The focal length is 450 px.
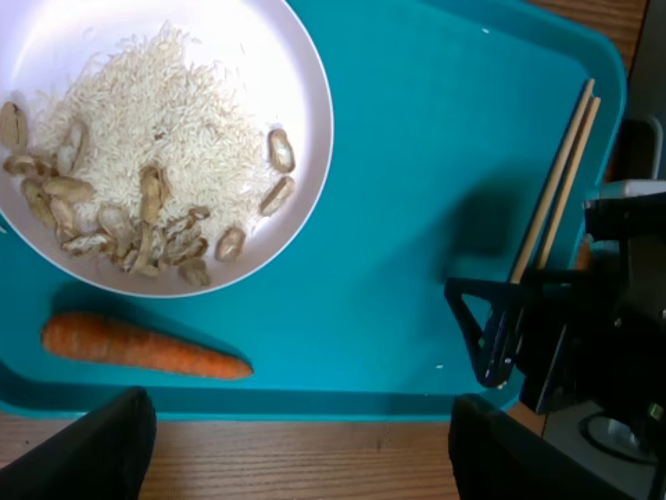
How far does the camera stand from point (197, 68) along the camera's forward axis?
243 mm

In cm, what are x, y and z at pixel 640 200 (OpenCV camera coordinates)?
(15.5, -2.5, 23.6)

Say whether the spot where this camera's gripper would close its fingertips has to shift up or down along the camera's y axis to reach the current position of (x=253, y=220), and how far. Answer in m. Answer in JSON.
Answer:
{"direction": "up", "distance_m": 0.052}

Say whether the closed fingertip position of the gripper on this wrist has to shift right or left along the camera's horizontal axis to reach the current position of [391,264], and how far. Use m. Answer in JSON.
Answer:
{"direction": "right", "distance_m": 0.049}

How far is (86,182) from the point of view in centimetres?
23.3

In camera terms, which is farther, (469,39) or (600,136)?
(600,136)

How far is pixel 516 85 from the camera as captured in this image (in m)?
0.33

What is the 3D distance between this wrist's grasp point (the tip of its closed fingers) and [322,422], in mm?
268

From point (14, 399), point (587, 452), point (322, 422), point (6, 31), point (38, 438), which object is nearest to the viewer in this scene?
point (6, 31)

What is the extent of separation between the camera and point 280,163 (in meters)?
0.27

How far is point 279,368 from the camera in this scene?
0.32m

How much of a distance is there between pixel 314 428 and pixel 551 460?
299mm

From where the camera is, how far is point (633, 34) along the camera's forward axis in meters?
0.35

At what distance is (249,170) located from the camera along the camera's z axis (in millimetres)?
266

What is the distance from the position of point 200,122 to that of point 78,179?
72 mm

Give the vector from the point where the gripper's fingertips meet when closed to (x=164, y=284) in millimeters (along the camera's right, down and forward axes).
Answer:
(-90, -14, 160)

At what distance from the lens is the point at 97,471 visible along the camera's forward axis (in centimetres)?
6.9

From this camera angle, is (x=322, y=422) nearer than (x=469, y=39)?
No

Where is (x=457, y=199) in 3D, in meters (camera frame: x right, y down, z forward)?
(0.089, -0.037, 0.332)

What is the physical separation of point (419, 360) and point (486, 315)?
6.3cm

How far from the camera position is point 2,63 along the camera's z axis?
20.6 centimetres

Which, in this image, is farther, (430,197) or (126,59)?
(430,197)

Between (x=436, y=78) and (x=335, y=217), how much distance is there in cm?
11.3

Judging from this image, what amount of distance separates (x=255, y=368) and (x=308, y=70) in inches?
7.74

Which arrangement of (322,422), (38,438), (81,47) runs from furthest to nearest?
(322,422) → (38,438) → (81,47)

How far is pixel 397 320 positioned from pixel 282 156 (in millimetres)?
152

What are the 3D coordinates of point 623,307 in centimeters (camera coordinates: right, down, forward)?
(14.9, 3.0, 23.9)
